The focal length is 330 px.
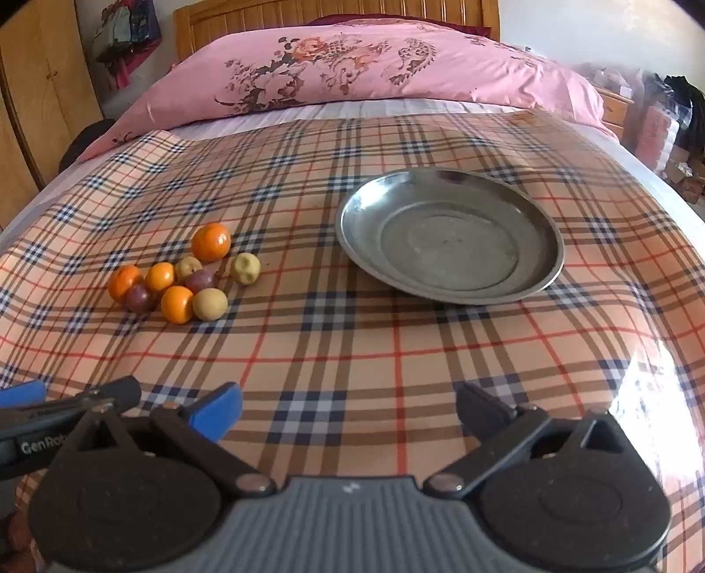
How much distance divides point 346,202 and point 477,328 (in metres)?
0.172

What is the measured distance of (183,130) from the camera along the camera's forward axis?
72.6 cm

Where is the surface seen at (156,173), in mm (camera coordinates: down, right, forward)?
(-270, -390, 532)

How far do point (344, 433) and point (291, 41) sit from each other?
37.51 inches

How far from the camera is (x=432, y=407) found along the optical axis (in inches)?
6.53

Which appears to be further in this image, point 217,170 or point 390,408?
point 217,170

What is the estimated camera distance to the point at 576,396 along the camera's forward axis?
5.77 inches

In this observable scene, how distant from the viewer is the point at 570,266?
26.6 cm

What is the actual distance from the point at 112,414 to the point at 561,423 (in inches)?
4.91

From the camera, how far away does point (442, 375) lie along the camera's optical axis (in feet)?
0.613

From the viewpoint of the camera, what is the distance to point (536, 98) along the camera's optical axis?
0.696 meters

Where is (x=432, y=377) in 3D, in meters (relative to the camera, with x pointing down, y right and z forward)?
(0.040, 0.047, 0.187)

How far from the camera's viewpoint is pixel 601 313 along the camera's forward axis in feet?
0.674

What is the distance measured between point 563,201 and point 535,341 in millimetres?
227

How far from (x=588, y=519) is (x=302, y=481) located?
0.179ft

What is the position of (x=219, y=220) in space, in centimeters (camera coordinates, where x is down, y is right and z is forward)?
(-10.8, -16.1, 36.7)

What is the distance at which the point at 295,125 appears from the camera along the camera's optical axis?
1.853ft

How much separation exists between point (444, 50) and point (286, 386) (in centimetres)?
97.1

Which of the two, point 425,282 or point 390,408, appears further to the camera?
point 425,282

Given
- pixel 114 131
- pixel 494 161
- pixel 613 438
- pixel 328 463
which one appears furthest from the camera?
pixel 114 131

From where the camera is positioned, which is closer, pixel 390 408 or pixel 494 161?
pixel 390 408

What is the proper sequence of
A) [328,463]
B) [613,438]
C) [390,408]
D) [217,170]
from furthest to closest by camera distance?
1. [217,170]
2. [390,408]
3. [328,463]
4. [613,438]

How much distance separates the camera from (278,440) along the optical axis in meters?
0.159
